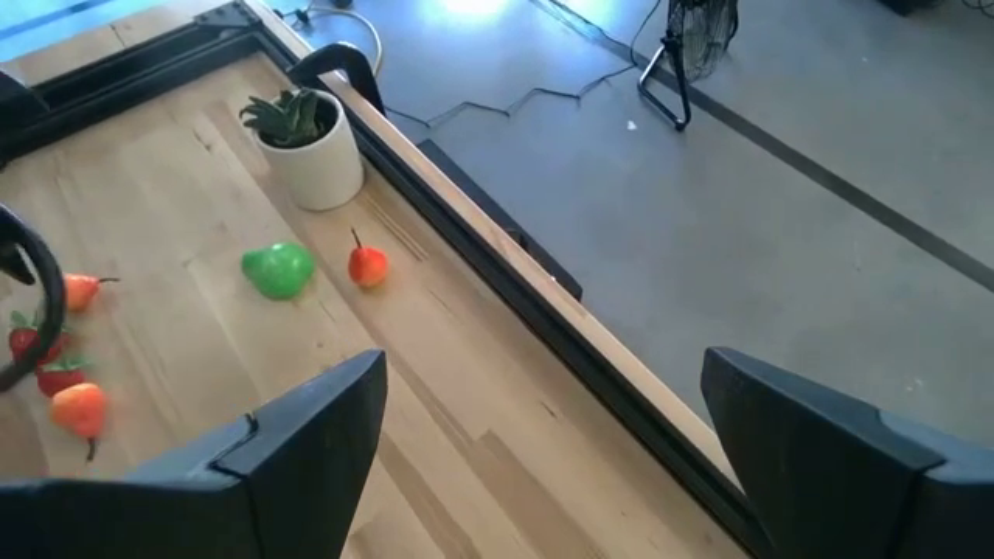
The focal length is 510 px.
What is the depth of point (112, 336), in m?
0.392
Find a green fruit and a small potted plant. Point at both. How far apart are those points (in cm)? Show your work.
Green fruit: pixel (281, 269), depth: about 40.0 cm
Small potted plant: pixel (303, 142), depth: about 41.3 cm
Difference in the image plane: about 10.6 cm
Depth difference = 41.3 - 40.0 = 1.3 cm
Straight-line distance = sqrt(difference in the image plane^2 + depth difference^2) = sqrt(10.6^2 + 1.3^2) = 10.7 cm
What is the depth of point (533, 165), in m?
1.654
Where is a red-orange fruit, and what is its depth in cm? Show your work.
Location: (368, 264)
Edge pixels: (350, 257), (387, 261)
Apparent span = sqrt((387 - 350)^2 + (261 - 257)^2) = 37 px
True span: about 2.9 cm
Depth = focal length * true span / apparent span = 510 * 2.9 / 37 = 40.0 cm
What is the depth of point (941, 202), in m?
1.524
